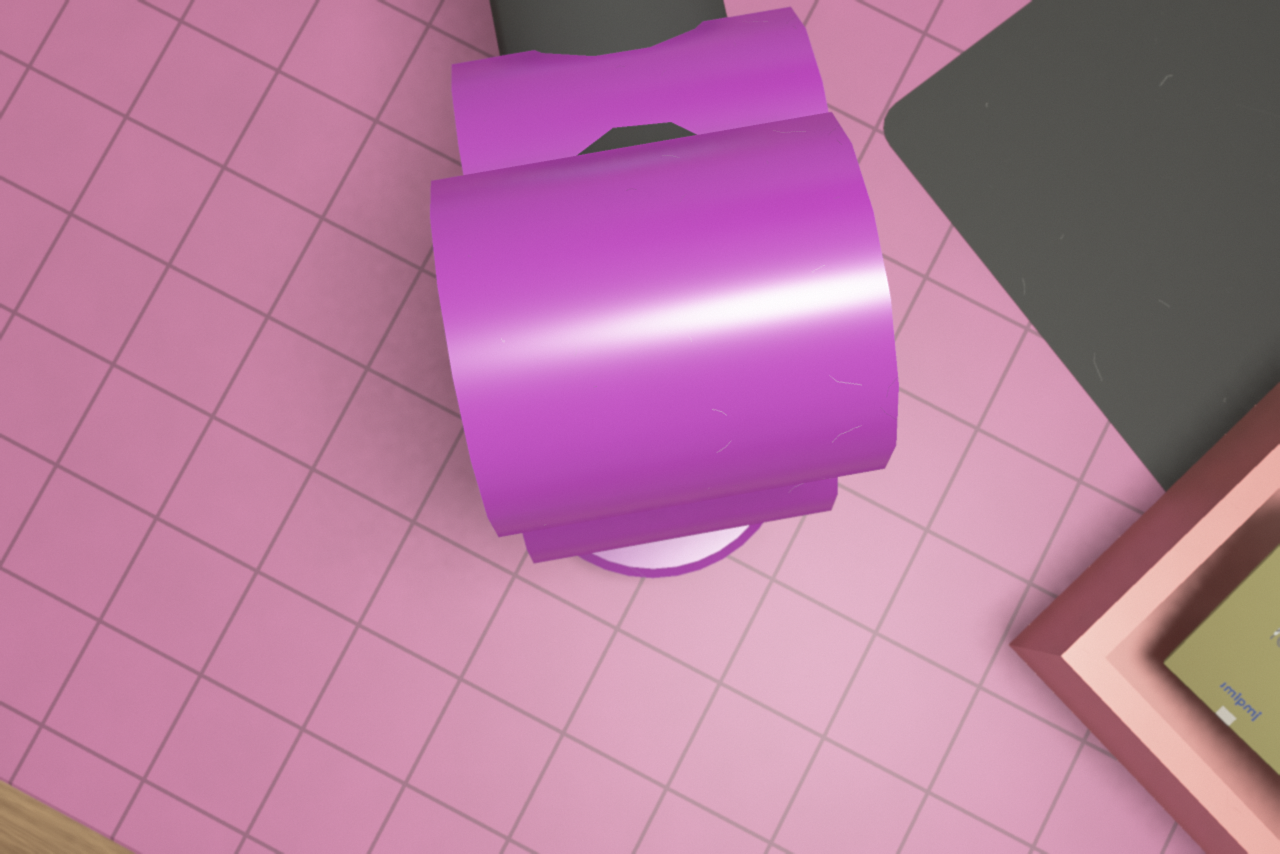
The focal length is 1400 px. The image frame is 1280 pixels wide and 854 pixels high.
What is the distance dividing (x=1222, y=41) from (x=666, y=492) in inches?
17.21

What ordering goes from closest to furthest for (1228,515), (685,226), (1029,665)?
(685,226) < (1228,515) < (1029,665)

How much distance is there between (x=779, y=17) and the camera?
0.377m

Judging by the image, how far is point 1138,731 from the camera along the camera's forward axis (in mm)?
522

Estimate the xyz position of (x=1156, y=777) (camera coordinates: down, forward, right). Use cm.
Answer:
(13.8, 55.3, 20.4)

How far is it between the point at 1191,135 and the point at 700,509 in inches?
13.51

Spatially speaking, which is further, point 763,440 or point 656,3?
point 656,3

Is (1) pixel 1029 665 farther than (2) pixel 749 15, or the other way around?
(1) pixel 1029 665

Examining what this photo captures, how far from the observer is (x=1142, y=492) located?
23.86 inches

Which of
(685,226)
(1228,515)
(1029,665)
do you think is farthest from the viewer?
(1029,665)

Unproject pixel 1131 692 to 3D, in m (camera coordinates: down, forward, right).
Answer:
(0.099, 0.523, 0.184)

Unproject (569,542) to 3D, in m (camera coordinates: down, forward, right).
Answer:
(0.034, 0.417, -0.021)

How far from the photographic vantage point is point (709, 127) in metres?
0.356

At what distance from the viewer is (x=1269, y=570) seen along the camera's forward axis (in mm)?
541

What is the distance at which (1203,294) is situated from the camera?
2.015 feet

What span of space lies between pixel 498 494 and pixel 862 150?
0.362 meters

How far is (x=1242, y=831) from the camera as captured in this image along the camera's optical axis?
1.701 ft

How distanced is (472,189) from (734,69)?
0.087m

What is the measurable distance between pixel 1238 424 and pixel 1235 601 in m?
0.093

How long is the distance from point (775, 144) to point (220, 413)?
1.206 ft

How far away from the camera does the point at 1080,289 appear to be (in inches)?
24.18

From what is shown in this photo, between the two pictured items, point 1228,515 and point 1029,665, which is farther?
point 1029,665

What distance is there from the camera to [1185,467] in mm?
607
